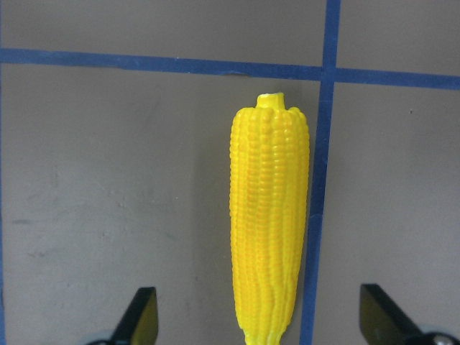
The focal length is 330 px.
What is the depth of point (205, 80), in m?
0.231
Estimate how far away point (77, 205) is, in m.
0.241
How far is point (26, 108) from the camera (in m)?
0.232
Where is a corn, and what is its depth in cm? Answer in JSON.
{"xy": [269, 138], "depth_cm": 19.3}
